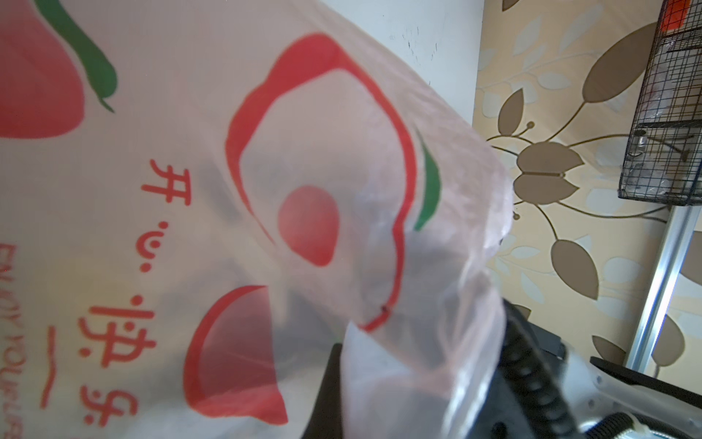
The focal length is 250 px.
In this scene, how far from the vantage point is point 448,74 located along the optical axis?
0.539 metres

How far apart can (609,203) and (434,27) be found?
53.8cm

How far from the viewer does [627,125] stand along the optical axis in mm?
516

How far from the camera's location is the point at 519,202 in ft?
2.238

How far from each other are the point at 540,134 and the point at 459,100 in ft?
0.750

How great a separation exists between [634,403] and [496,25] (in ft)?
2.586

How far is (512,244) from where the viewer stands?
0.715m

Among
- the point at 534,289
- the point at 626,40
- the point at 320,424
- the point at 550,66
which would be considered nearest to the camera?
the point at 320,424

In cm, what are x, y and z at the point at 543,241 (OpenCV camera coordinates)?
(52.0, 5.6, 65.7)

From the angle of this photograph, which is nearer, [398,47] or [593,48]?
[398,47]

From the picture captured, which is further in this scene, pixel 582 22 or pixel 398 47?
pixel 582 22

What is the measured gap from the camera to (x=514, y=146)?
666 millimetres

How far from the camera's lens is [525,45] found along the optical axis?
61.2 centimetres

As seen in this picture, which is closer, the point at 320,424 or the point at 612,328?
the point at 320,424

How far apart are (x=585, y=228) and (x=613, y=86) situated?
296mm

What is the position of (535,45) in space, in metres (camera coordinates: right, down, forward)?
(0.455, -0.398, 0.598)

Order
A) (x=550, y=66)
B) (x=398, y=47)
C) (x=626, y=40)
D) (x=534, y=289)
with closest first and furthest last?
1. (x=398, y=47)
2. (x=626, y=40)
3. (x=550, y=66)
4. (x=534, y=289)

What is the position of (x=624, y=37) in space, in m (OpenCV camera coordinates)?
(0.561, -0.349, 0.499)

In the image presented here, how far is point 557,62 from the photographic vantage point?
0.577m

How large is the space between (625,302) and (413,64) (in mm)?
702

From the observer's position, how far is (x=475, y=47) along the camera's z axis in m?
0.616

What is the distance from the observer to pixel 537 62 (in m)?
0.602

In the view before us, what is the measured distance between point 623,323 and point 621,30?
605 mm
